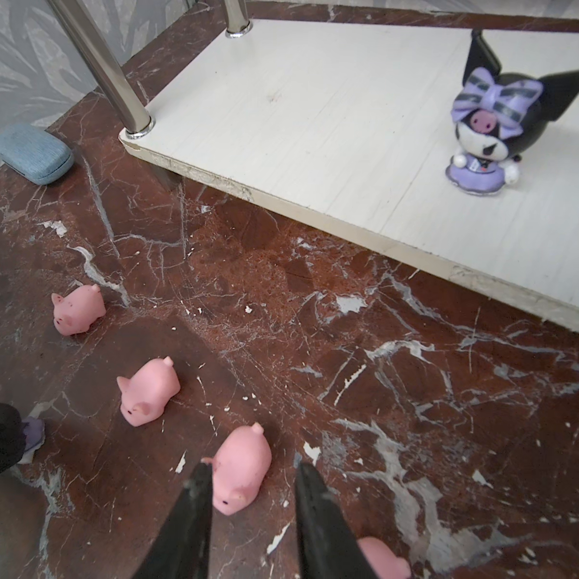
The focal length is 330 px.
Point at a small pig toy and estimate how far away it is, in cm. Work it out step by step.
Location: (153, 384)
Edge pixels: (138, 370), (160, 415)
Span in the image = √((160 - 138)² + (415 - 370)²) = 50 px
Actual span ≈ 3.3 cm
Distance = focal length · actual span / span in the image = 330 · 3.3 / 50 = 21.8 cm
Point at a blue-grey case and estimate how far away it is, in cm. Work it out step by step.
Location: (34, 153)
Edge pixels: (18, 172), (47, 132)
Span in the image = √((47 - 18)² + (172 - 132)²) = 49 px
Actual span ≈ 6.1 cm
Distance = focal length · actual span / span in the image = 330 · 6.1 / 49 = 41.1 cm
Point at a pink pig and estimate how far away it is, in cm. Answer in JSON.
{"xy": [240, 463], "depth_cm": 18.7}
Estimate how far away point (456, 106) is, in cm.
15.4
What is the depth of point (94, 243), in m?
0.353
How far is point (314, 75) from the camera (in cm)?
27.9
